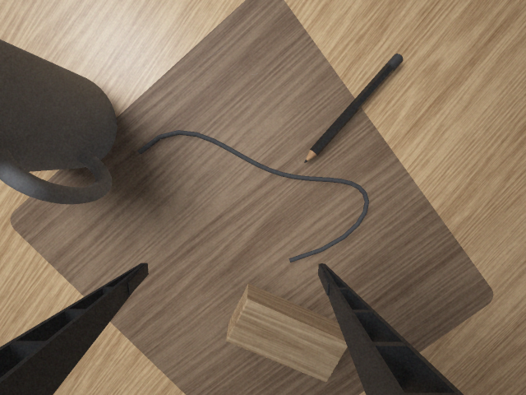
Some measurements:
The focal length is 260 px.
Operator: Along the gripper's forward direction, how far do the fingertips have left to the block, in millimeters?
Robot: 45 mm.
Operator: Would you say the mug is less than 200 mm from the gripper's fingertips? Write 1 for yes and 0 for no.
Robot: 1
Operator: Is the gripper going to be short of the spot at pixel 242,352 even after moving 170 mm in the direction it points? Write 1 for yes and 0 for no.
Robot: 0
